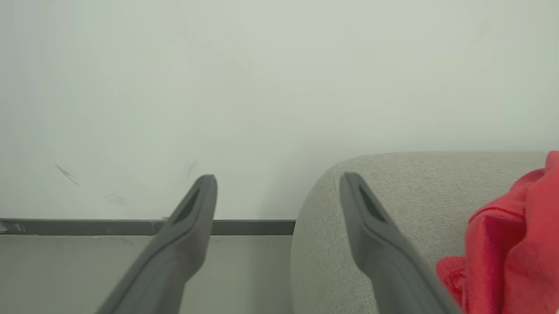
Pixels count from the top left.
Is the separation between the seat at (417,207) and the camera under 15cm? Return a boolean. -> false
If I'm looking through this camera, how far away is the point at (158,157) in centimeters? -> 66.3cm
Depth-wise, the point at (505,279) or the point at (39,78): which comes first? -> the point at (505,279)
Distance, the point at (39,78) to the seat at (417,207) in centimeters? -> 66.5cm
How far into the scene is the point at (393,159), counting from the camera in centimeters? -> 43.3cm
Tell me if the point at (551,20) is farther away than the point at (300,260). Return a boolean. -> true
